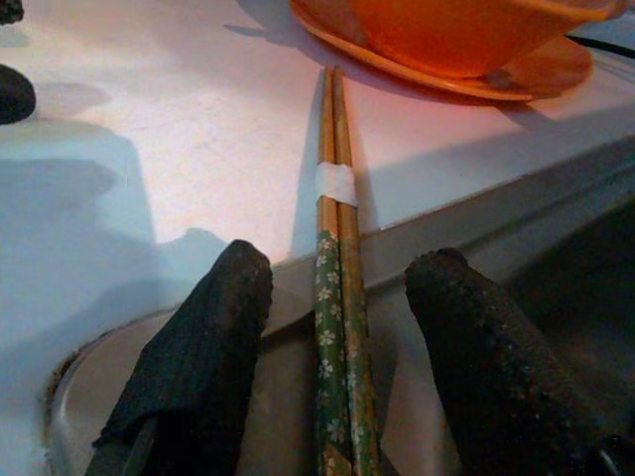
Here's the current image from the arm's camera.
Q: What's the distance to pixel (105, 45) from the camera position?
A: 210 millimetres
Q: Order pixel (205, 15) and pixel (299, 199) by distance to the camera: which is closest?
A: pixel (299, 199)
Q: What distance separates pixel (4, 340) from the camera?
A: 98 millimetres
